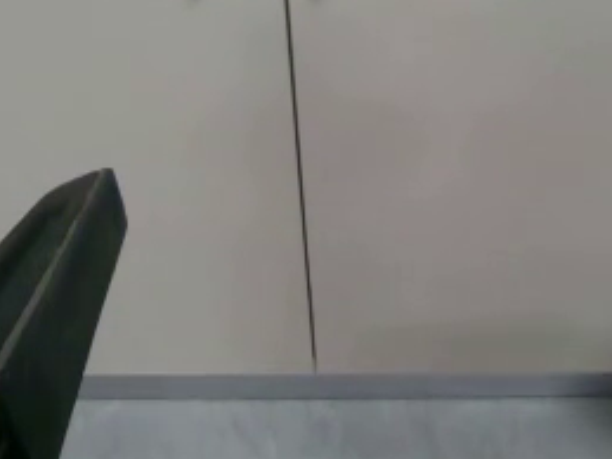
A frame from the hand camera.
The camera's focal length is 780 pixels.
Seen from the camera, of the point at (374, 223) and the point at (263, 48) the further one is the point at (374, 223).
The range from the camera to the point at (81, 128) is 0.553 m.
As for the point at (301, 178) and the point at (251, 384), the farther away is the point at (251, 384).
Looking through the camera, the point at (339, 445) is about 0.780 m away.
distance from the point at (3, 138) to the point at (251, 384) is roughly 0.372 m
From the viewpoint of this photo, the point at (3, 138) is 0.559 m away.
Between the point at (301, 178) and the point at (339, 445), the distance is 0.328 m.
